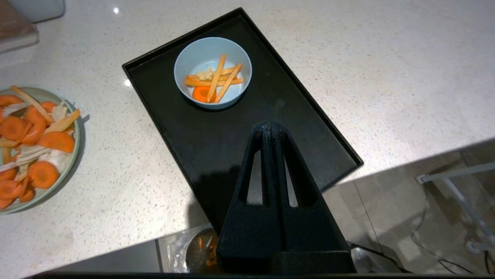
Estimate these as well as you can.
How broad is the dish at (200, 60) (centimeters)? 12 cm
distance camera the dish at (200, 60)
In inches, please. 17 in
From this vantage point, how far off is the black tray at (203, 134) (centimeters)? 41 cm
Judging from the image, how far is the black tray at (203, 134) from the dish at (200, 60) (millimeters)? 126 mm
